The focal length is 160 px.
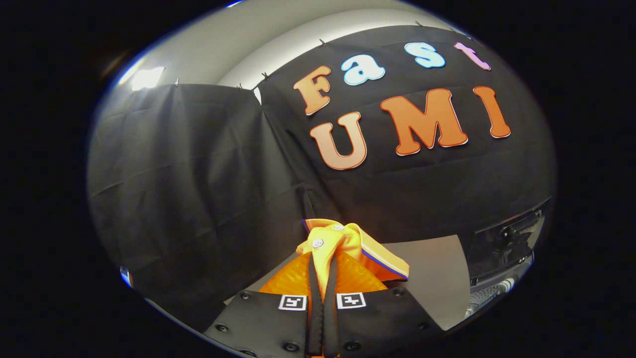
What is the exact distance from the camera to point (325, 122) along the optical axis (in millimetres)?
925

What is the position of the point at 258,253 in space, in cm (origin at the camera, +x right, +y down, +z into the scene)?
(-38.1, 46.3, 84.2)

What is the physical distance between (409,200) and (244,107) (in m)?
1.321

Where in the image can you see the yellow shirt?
(343, 248)

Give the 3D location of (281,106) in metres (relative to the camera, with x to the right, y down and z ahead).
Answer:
(-0.308, -0.685, 1.062)

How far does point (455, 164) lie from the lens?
0.581m

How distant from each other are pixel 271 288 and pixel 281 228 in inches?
38.71

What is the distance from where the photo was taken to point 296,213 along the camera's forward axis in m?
1.108

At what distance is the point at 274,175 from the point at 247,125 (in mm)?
462

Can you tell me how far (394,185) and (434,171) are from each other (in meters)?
0.242

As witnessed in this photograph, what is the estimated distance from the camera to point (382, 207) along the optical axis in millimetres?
918

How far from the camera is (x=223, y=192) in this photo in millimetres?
782

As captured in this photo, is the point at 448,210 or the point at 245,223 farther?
the point at 245,223

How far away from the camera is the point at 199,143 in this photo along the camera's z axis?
2.323 feet

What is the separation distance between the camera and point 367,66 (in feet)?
2.129

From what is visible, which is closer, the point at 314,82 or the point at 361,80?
the point at 361,80

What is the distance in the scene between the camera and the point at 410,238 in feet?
2.857

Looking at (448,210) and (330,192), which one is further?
(330,192)
